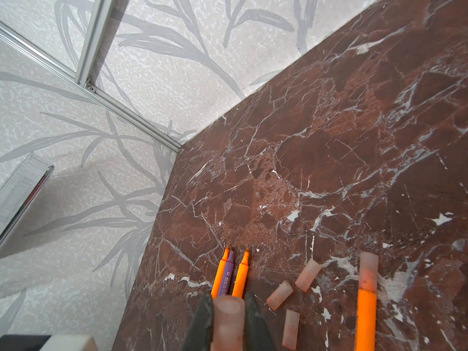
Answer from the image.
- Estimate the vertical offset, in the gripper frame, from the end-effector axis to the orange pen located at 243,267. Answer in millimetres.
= down: 170
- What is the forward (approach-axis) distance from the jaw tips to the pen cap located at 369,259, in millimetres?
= 95
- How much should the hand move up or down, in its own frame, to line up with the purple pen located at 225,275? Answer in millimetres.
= down: 198
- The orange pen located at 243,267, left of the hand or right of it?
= right
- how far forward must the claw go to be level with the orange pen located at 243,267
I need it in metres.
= 0.175
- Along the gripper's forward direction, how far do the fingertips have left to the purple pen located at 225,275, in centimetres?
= 18.3
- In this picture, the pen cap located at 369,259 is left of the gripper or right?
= right
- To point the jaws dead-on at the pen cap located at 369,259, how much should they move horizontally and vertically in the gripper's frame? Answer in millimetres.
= right: 153, down: 74
